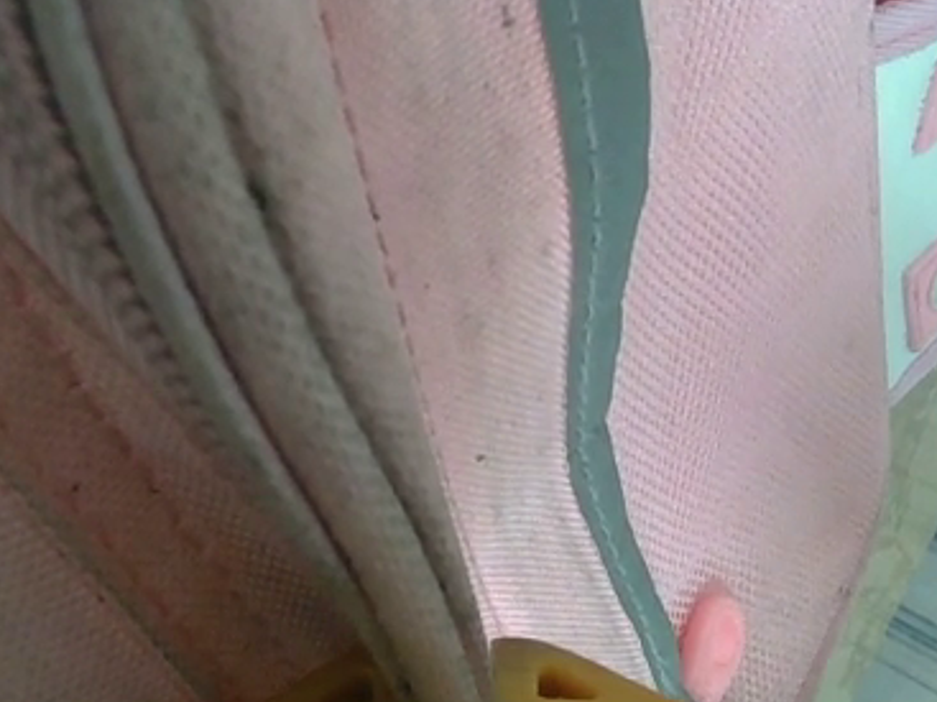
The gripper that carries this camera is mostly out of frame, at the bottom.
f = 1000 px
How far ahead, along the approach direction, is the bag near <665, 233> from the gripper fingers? 6.3 cm
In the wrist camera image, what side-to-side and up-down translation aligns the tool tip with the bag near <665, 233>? 2.9 cm to the right, then 2.2 cm up
